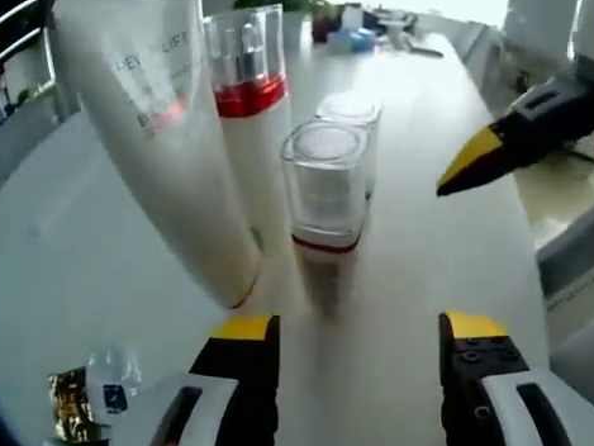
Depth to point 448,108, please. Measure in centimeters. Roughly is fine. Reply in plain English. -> The z-distance from the camera to point 448,108 is 37 cm.
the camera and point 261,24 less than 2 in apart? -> no
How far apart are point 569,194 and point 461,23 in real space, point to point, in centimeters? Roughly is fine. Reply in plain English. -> In the real scene, point 569,194 and point 461,23 are separated by 149 cm, point to point.
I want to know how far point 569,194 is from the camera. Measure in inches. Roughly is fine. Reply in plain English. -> From the viewpoint of this photo, point 569,194 is 42 in away.
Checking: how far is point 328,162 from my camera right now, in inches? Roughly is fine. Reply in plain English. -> Point 328,162 is at a depth of 3 in.
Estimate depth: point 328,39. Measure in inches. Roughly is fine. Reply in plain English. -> From the viewpoint of this photo, point 328,39 is 26 in away.
